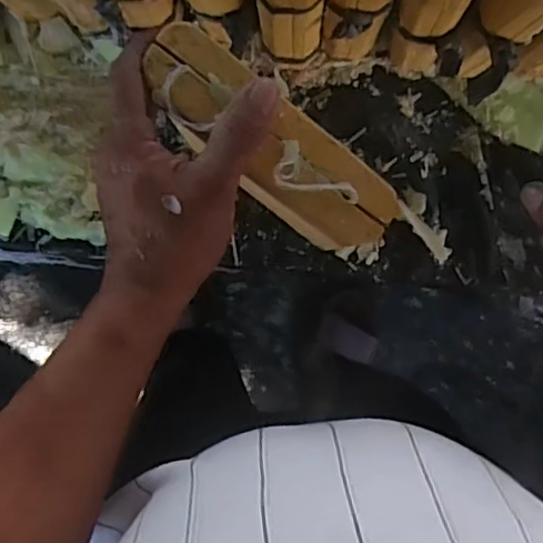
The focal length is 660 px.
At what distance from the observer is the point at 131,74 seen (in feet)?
1.21

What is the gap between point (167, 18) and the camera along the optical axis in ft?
1.67

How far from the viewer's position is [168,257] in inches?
13.81

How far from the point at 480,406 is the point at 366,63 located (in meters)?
1.00

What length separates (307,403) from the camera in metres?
1.35

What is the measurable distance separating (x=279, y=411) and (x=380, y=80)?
0.89m

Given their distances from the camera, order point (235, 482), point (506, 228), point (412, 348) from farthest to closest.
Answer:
point (412, 348) → point (506, 228) → point (235, 482)

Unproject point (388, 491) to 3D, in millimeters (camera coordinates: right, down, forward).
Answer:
(46, 87, 260)

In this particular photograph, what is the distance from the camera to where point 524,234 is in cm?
41.1

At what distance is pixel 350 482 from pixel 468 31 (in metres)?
0.36

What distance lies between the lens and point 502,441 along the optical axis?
1.40 meters

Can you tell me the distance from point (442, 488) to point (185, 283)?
0.17 meters

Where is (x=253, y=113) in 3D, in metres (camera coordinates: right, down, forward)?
(-0.009, -0.084, 0.352)

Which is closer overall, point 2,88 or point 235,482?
point 235,482

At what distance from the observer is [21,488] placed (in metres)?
0.32

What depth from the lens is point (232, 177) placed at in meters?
0.35

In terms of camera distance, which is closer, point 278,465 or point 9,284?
point 278,465

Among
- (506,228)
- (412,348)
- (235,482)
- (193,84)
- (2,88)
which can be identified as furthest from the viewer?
(412,348)

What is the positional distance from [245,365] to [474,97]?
3.034 feet

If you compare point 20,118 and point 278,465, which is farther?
point 20,118

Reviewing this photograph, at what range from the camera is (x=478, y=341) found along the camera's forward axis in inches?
53.32

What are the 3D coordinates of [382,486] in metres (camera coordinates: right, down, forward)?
(0.045, 0.087, 0.264)

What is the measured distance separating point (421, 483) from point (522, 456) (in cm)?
126.0
